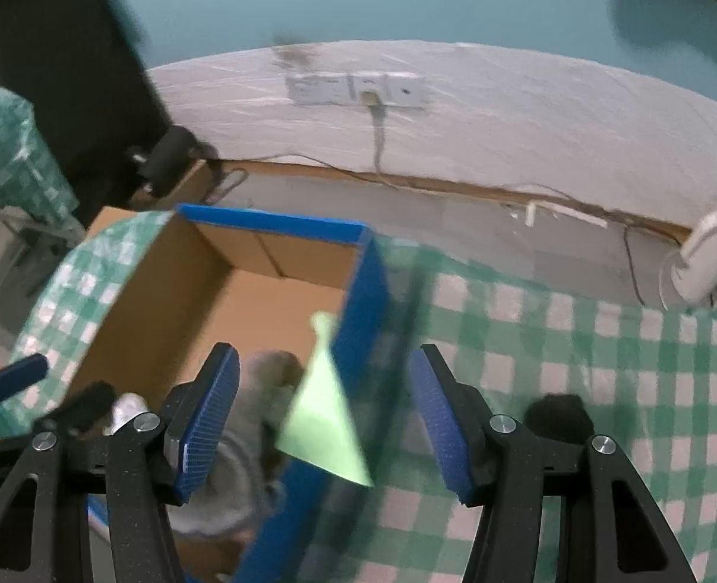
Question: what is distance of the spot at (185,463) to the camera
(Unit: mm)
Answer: approximately 68 mm

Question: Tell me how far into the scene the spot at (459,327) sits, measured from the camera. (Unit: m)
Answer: approximately 0.345 m

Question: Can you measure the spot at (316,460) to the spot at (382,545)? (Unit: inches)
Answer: approximately 5.2 in

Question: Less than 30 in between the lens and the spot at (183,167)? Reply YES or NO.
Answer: NO

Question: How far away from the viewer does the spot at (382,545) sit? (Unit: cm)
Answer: approximately 25.2 cm

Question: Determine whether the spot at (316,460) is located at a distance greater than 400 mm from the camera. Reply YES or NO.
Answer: NO

